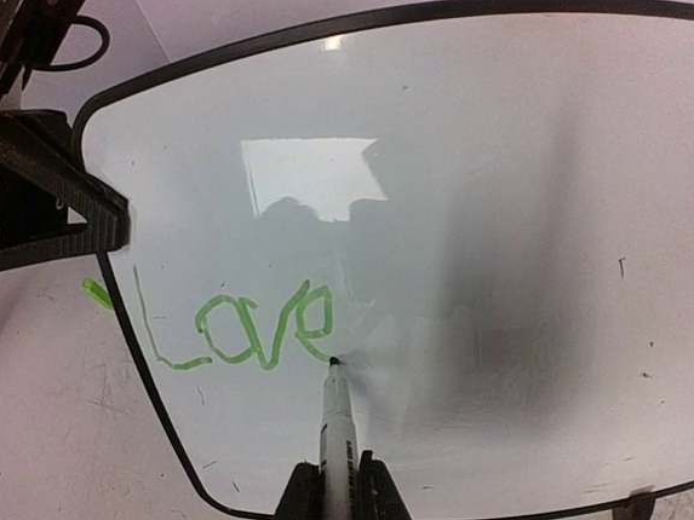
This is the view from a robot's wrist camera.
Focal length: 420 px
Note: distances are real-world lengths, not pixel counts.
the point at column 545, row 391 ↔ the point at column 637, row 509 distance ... 0.094 metres
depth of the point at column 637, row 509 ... 0.137 metres
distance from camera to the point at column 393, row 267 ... 0.127 metres
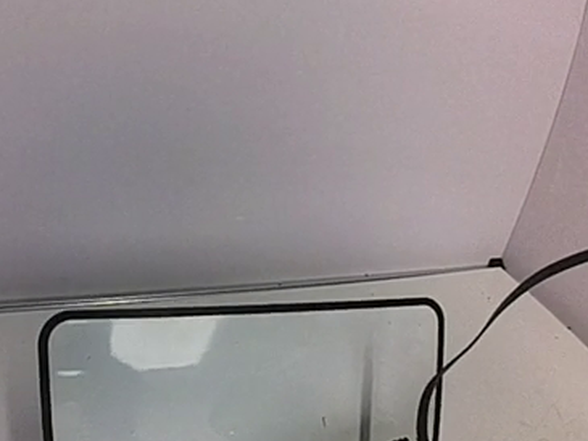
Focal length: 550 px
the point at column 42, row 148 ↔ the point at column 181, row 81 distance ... 0.173 metres
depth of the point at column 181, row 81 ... 0.595 metres
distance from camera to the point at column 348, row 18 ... 0.641 metres
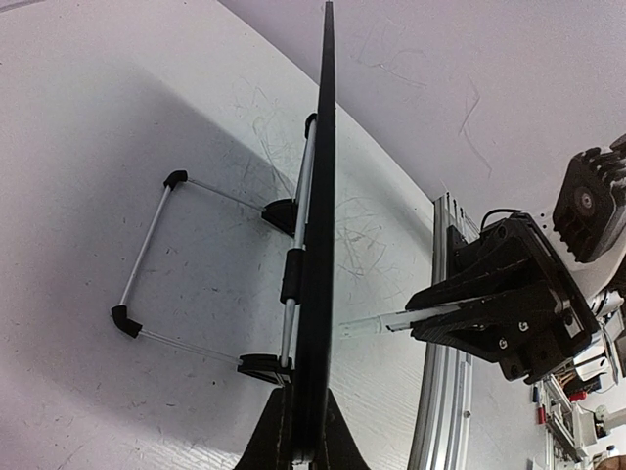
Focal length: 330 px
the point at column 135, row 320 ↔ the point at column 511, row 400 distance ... 0.647 metres
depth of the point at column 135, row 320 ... 0.211 metres
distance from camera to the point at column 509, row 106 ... 0.539 metres
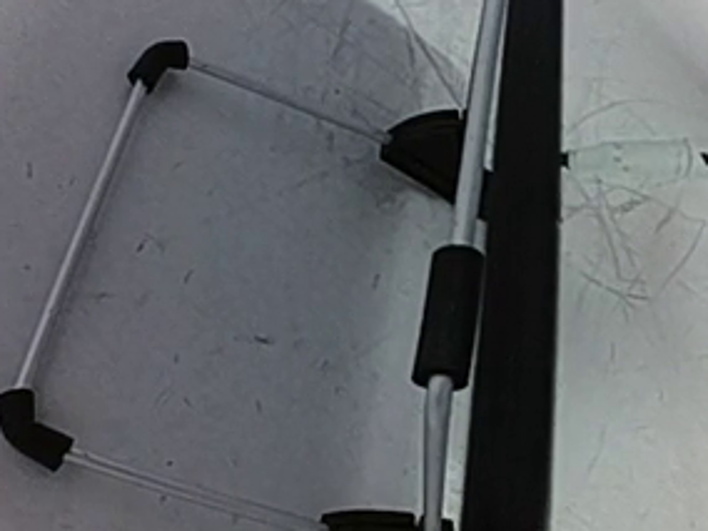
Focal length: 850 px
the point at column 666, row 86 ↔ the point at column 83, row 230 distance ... 0.365 metres
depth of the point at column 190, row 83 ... 0.312 metres
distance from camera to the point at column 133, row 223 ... 0.275 metres
